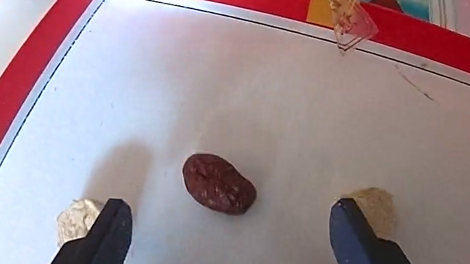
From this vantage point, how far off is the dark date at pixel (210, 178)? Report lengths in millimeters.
131 mm
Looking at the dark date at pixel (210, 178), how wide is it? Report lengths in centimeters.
1.8 cm
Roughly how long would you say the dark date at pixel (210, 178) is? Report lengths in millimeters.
29 mm
